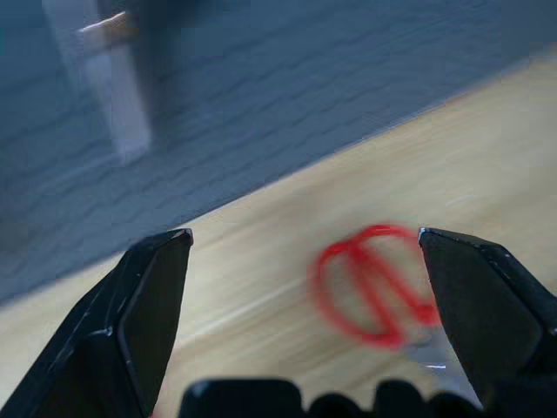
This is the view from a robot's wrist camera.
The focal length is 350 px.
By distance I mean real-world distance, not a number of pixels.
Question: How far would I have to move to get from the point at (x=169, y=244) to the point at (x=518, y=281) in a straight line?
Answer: Approx. 0.077 metres.

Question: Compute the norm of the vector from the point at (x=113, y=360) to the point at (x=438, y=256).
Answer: Approx. 0.083 metres.

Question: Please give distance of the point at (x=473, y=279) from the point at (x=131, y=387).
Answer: Approx. 0.077 metres.

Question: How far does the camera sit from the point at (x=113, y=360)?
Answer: Approx. 0.061 metres.

